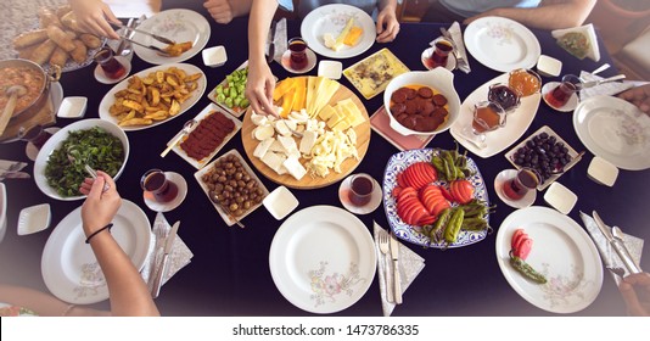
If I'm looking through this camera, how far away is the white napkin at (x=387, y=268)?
I'd say 881 mm.

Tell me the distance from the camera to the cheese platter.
That's 1028 mm.

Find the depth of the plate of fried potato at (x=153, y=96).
The depth is 1068 mm.

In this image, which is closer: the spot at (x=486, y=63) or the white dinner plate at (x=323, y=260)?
Pretty sure it's the white dinner plate at (x=323, y=260).

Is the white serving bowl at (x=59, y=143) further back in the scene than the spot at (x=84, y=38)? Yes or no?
No

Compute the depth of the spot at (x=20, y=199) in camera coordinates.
I'd say 940 mm.

